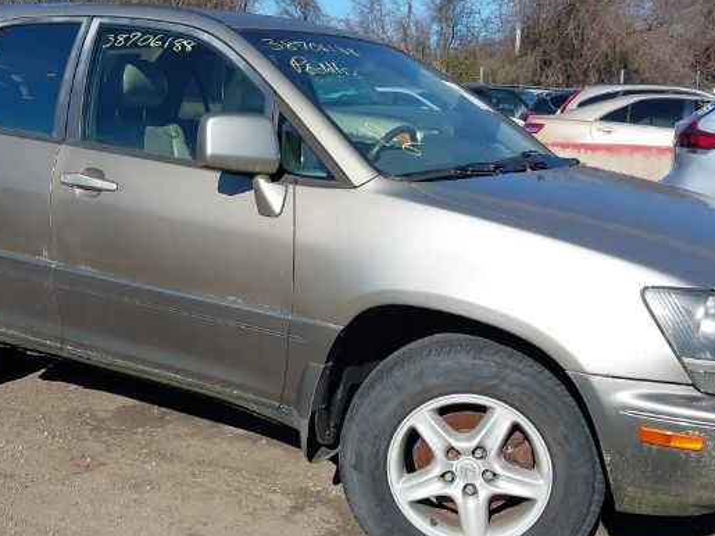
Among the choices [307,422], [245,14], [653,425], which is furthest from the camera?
[245,14]

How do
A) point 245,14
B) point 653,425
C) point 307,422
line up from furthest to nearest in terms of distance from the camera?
1. point 245,14
2. point 307,422
3. point 653,425

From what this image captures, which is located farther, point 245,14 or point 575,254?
point 245,14

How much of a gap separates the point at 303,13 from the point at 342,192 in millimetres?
22125

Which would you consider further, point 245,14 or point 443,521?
point 245,14

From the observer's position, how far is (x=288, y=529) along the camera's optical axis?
3514 mm

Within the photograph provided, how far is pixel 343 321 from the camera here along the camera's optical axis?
325 cm

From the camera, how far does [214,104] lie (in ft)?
12.3

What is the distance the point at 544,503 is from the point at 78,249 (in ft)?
6.57

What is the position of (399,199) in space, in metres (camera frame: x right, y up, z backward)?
(0.13, 0.22, -3.21)

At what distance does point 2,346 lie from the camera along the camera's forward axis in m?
4.51

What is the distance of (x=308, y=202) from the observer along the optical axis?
3331 millimetres

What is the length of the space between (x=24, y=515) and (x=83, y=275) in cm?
94

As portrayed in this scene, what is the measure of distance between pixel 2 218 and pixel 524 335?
7.48ft

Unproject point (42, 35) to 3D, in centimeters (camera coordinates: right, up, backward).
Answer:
(-135, 100, -418)

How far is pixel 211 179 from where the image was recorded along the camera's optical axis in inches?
138

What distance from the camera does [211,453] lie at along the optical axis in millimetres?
4143

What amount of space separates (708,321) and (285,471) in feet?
6.08

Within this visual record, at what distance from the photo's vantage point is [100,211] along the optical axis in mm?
3735

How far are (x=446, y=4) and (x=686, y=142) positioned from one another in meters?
31.5

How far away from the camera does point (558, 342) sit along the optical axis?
2907mm

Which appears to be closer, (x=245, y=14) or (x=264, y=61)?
(x=264, y=61)

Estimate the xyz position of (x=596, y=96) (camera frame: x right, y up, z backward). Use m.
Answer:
(3.06, 2.20, -12.92)
